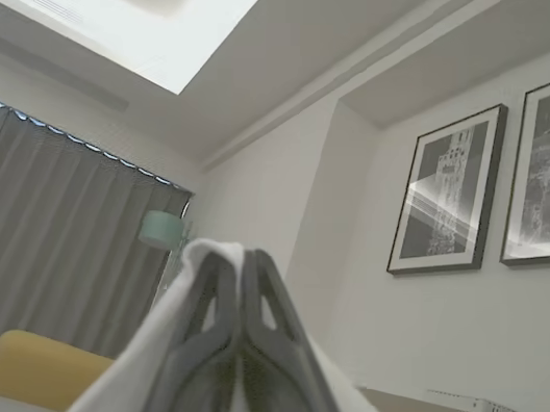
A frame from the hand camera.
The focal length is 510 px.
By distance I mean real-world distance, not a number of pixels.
What's the distance between the spot at (131, 308) and the spot at (426, 120)? -> 2.50 metres
Compute the depth of the spot at (88, 37) in camera coordinates. -> 3.01 metres
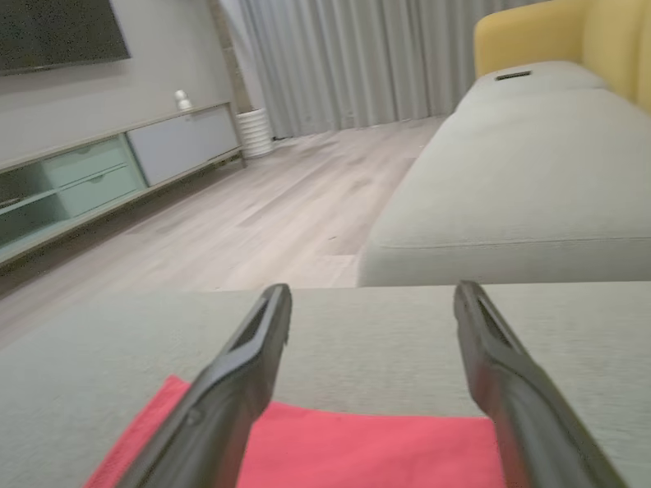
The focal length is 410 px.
What's the distance between the spot at (543, 137) and the spot at (86, 456)? -> 0.86 metres
Compute the depth of the spot at (355, 18) in camera coordinates. -> 3.47 metres
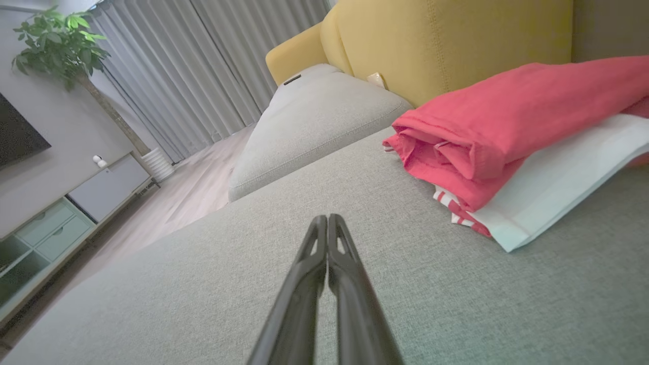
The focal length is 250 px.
What's the distance between the spot at (188, 114) and the spot at (554, 244)? -> 4.17 metres
Compute the depth of the spot at (188, 114) in camera coordinates. -> 3.53 metres
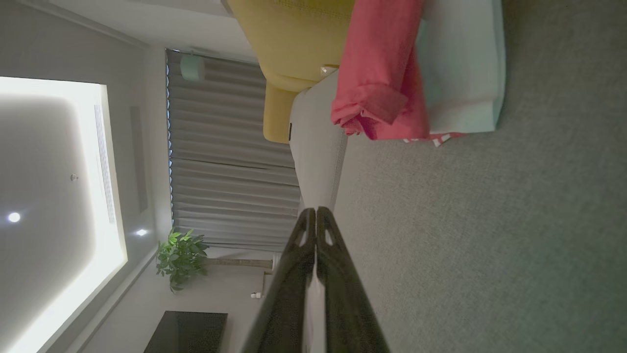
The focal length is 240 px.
What's the distance between the spot at (135, 283) and the spot at (556, 108)? -> 4.16 metres
Compute the depth of the spot at (135, 283) in camera coordinates. -> 3.19 metres
